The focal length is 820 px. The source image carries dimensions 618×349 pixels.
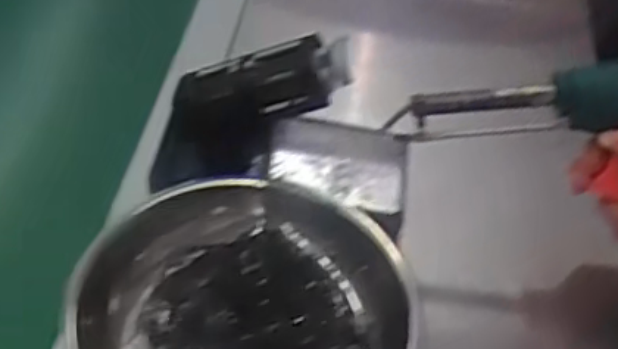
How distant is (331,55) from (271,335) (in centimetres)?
16.4

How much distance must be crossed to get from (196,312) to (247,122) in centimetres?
12.0

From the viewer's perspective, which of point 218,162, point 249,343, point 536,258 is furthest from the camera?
point 536,258

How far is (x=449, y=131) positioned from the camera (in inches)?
19.28

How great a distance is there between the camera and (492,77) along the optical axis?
108.6 cm

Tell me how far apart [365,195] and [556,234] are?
16.2 cm

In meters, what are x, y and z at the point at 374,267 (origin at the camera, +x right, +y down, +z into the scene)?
(0.038, 0.054, 0.478)

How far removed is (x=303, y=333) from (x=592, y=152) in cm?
19.8

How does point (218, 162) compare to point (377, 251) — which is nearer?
point (377, 251)

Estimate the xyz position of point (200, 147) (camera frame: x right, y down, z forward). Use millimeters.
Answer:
(-68, -17, 517)

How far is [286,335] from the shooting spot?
1.531 feet

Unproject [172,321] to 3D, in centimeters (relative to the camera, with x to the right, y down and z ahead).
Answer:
(-7.9, 8.5, 47.4)

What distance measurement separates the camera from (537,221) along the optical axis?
23.58 inches

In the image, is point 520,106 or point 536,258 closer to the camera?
point 520,106

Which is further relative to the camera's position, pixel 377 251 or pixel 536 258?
pixel 536 258

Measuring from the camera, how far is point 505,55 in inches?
42.42

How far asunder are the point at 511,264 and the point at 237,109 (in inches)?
10.10

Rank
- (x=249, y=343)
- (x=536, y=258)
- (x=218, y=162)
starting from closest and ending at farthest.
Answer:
1. (x=249, y=343)
2. (x=218, y=162)
3. (x=536, y=258)

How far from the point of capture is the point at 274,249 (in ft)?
1.65

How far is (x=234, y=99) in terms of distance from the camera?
48.3 cm

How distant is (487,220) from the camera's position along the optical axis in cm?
58.7

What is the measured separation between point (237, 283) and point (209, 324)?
0.103ft

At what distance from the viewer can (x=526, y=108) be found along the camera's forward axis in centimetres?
47.8
